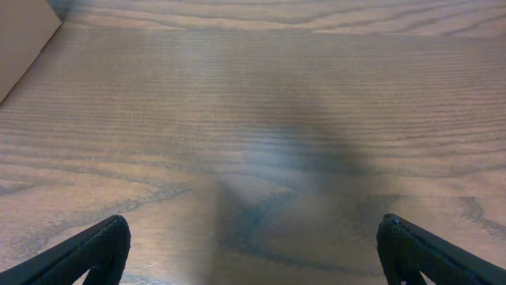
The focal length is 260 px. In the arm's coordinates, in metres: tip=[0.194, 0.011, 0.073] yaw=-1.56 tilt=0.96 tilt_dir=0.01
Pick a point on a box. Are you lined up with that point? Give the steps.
Box: at (30, 22)
Where the gripper would land if it went straight down: (250, 261)
Offset right in the picture ≈ -0.221 m
Offset up in the picture ≈ 0.212 m
Picture right, in the arm's axes = (cos(yaw), sin(yaw)) = (cos(-1.56), sin(-1.56)) = (0.011, -1.000)
Picture up, in the arm's axes = (-sin(yaw), cos(yaw)) = (1.000, 0.011)
Move = offset right × picture right + offset up × picture up = -0.221 × (0.011, -1.000) + 0.212 × (1.000, 0.011) = (0.210, 0.223) m
New position = tip + move = (0.194, 0.011) + (0.210, 0.223) = (0.404, 0.234) m
Length of the move = √(0.210² + 0.223²) = 0.306 m
Lined up (within 0.02 m)? 0.306 ≥ 0.02, so no
